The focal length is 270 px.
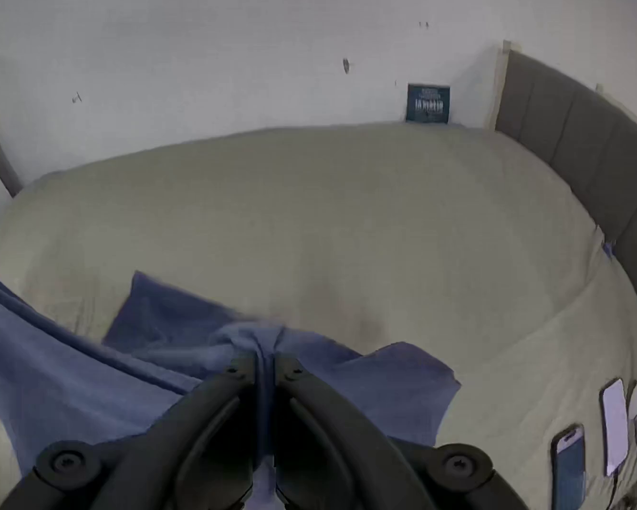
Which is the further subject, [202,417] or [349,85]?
[349,85]

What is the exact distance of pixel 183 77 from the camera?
67.6 cm

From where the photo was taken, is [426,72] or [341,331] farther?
[426,72]

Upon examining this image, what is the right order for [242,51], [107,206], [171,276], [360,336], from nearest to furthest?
[360,336] < [171,276] < [107,206] < [242,51]

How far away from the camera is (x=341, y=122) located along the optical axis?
88.3 cm

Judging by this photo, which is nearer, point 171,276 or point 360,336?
point 360,336

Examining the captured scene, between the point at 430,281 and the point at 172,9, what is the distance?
0.974 metres

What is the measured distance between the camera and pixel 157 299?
0.381 m

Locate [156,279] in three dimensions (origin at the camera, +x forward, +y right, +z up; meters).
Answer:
(0.411, -0.277, -0.046)

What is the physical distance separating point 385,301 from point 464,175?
437 millimetres

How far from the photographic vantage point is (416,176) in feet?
2.002

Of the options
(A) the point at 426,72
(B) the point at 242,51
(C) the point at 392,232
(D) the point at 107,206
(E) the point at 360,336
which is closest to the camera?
(E) the point at 360,336

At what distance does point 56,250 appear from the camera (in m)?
0.448

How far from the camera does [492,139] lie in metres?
0.764

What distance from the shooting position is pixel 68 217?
1.765 ft

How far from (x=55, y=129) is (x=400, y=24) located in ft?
4.522

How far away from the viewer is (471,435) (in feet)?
0.885

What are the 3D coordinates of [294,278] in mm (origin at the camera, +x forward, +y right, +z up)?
(424, -37, -37)

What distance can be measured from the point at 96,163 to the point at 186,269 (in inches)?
32.41

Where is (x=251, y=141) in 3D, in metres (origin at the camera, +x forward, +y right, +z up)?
(0.762, -0.196, 0.347)

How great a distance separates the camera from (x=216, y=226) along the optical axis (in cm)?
50.0

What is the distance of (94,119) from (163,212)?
655 mm

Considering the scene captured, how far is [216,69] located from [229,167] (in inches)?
14.41
